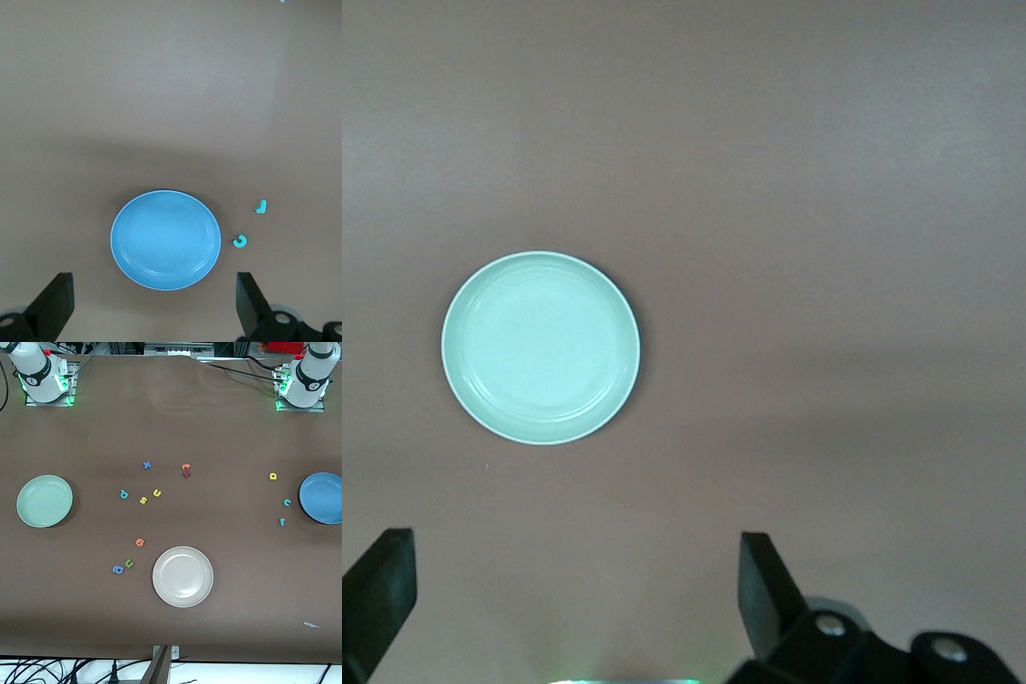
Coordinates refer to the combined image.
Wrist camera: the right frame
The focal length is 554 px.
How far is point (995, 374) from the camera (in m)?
0.58
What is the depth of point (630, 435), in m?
0.60
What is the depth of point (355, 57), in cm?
52.4
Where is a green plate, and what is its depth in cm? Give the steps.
Pixel: (540, 346)
Edge pixels: (440, 348), (640, 348)
Apparent span = 640 - 440 = 200 px
Real span: about 20.2 cm
Distance from the camera = focal length * real span / apparent span = 554 * 20.2 / 200 = 56.0 cm
